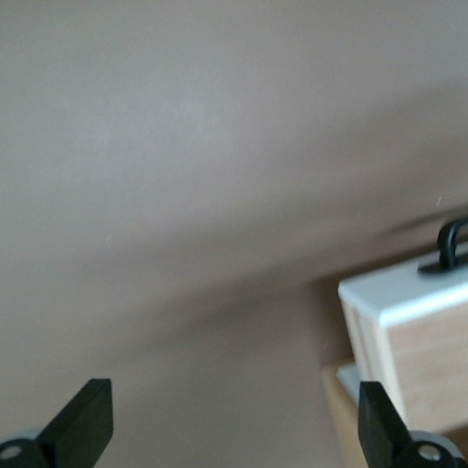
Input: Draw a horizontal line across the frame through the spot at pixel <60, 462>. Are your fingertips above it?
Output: Yes.
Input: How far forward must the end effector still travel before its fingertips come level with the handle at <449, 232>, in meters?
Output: 0.158m or so.
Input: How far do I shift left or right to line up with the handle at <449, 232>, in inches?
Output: Something like 5.9in to the right.
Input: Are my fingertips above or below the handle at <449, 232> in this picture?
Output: The fingertips appear below the handle at <449, 232> in the picture.
